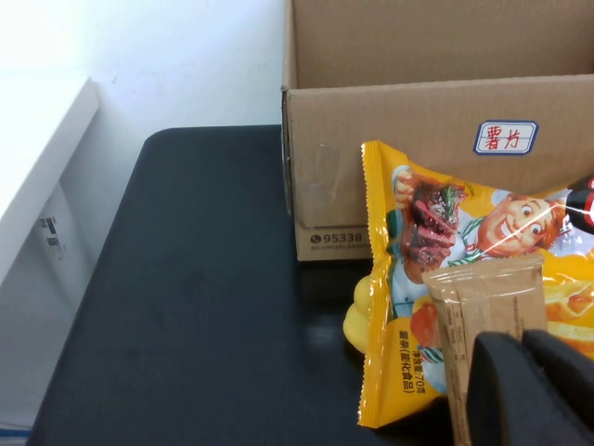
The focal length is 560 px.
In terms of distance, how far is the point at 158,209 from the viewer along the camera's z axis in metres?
0.51

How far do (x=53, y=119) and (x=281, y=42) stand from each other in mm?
228

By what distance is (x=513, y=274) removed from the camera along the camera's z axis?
28.1 centimetres

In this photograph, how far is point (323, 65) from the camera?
1.829 feet

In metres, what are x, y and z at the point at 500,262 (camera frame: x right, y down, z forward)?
(0.106, 0.016, 0.288)

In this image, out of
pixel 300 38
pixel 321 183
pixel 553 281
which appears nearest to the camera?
pixel 553 281

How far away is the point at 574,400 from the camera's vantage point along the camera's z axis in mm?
88

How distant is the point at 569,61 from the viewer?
0.56 meters

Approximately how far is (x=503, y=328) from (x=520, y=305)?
14mm

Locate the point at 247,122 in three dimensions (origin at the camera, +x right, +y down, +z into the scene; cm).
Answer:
(-5.1, -11.9, 61.5)

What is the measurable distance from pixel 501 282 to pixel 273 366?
0.538 ft

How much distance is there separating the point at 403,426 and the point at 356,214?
0.491ft

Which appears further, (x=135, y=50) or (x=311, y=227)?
(x=135, y=50)

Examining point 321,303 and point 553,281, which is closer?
point 553,281

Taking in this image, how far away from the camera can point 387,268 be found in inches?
13.60

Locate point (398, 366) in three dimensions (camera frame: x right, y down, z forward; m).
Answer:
(0.061, 0.078, 0.324)

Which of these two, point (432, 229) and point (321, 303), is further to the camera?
point (321, 303)

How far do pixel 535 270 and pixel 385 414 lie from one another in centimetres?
12.3

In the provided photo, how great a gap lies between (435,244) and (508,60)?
32.8 centimetres

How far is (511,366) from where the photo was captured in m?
0.09

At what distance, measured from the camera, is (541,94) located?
1.132ft

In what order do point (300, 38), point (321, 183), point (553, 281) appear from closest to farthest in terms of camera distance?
point (553, 281) → point (321, 183) → point (300, 38)

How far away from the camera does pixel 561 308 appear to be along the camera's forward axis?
0.981 feet
